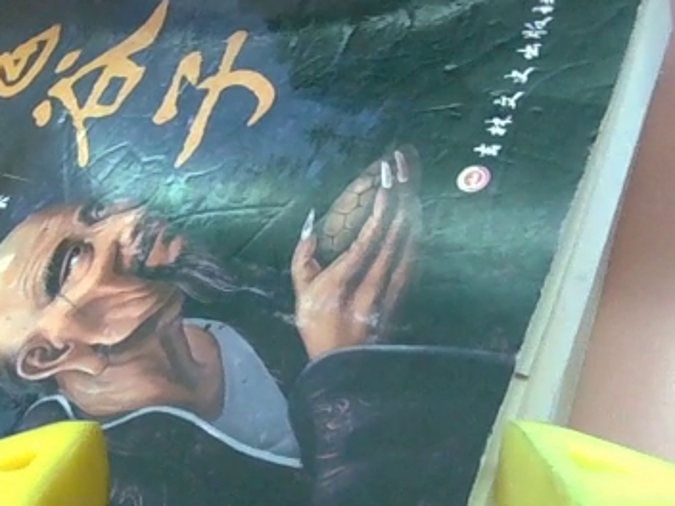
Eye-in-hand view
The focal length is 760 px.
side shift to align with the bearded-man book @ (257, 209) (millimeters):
left: 8
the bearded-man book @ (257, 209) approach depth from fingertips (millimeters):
56
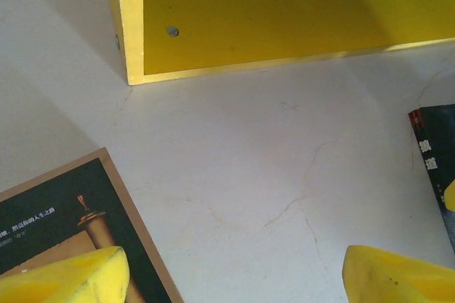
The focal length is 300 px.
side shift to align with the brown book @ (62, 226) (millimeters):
left: 105
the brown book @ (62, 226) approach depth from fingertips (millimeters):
74
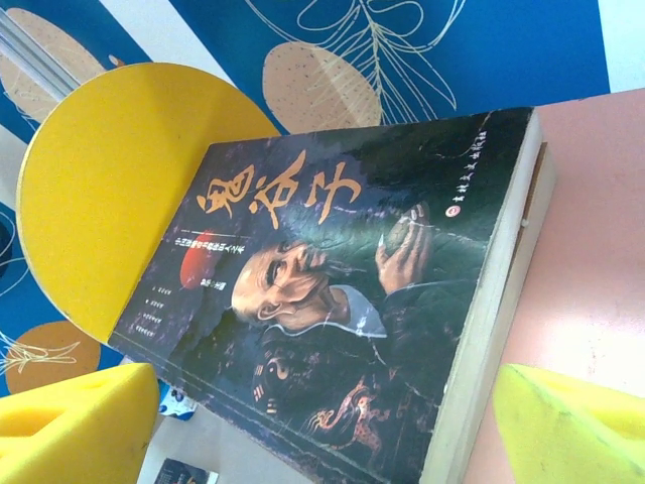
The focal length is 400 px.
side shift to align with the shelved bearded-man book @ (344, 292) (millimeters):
right: 7
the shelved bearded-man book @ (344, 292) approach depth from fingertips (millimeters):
54
